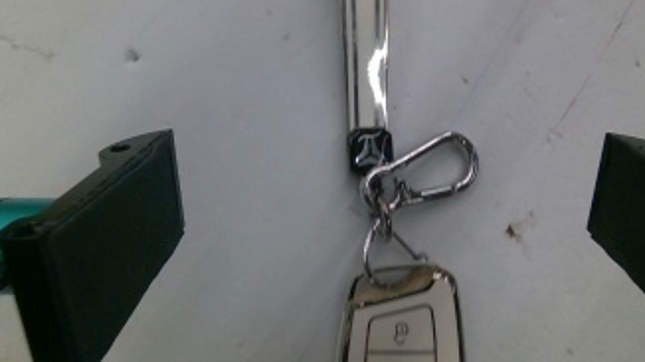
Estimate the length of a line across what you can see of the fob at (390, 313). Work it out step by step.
Real size ~ 3.5 cm
Endpoints: (345, 313), (458, 313)
Size in pixels = 458 - 345 = 113 px
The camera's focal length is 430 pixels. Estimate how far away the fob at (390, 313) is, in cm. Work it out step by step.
Distance = focal length * real size / size in pixels = 430 * 3.5 / 113 = 13.3 cm
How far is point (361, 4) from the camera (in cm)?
16.4
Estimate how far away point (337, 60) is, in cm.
16.5
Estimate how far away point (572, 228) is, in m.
0.157
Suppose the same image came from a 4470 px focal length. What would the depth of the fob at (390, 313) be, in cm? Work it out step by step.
Distance = focal length * real size / size in pixels = 4470 * 3.5 / 113 = 138.5 cm
